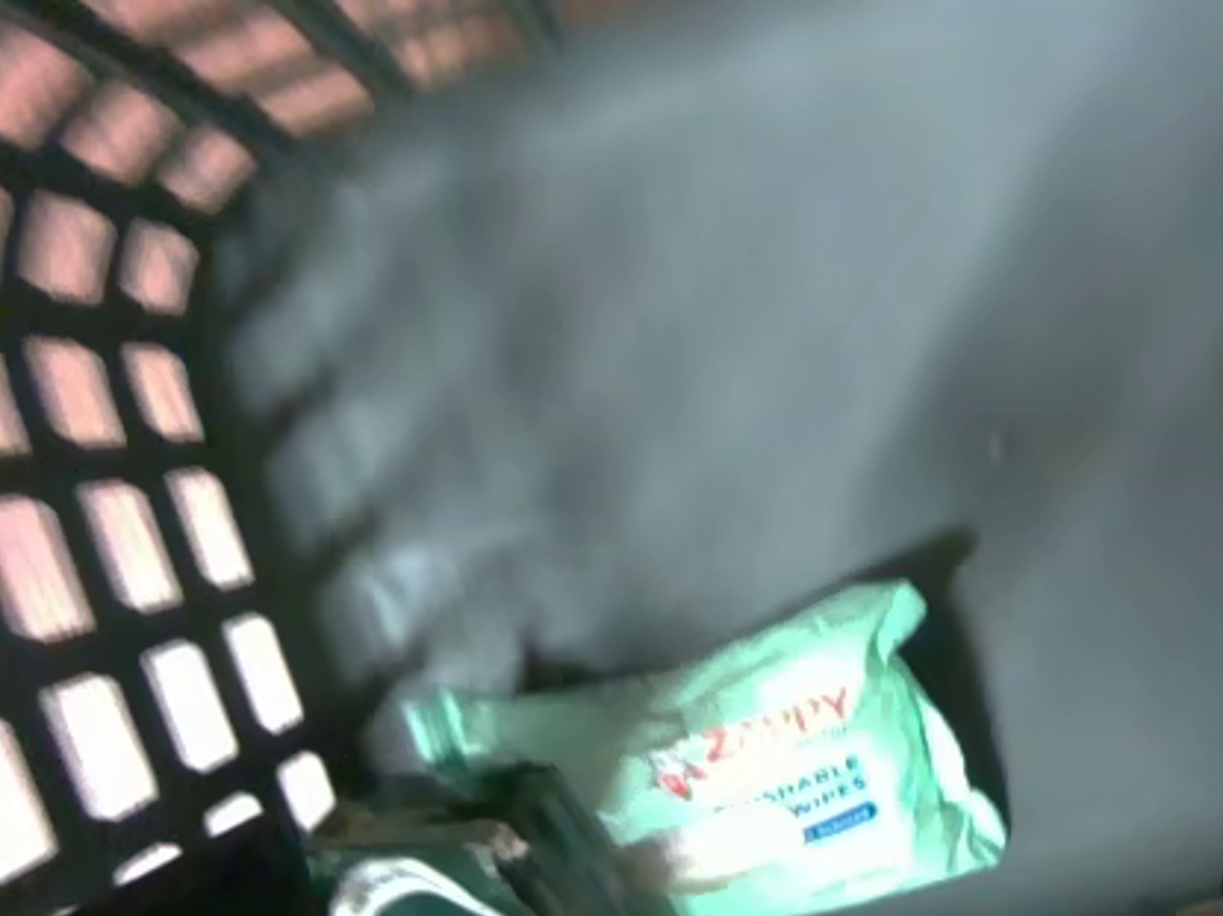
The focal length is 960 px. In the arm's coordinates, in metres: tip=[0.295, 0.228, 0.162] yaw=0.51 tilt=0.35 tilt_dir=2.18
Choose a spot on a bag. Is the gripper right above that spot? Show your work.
Bag: at (761, 764)
Going straight down, the gripper lands at: (772, 614)
Offset right in the image: about -0.002 m
Offset up in the image: about -0.028 m
Image right, in the arm's axes = (cos(yaw), sin(yaw)) = (cos(0.51), sin(0.51)) = (0.873, 0.488)
Image up, in the arm's axes = (-sin(yaw), cos(yaw)) = (-0.488, 0.873)
Move = offset right * image right + offset up * image up = -0.002 * (0.873, 0.488) + (-0.028) * (-0.488, 0.873) = (0.012, -0.025) m
New position = tip + move = (0.295, 0.228) + (0.012, -0.025) = (0.307, 0.203) m
Distance to move = sqrt(0.012^2 + (-0.025)^2) = 0.028 m
Lined up (within 0.02 m)? 0.028 >= 0.02, so no
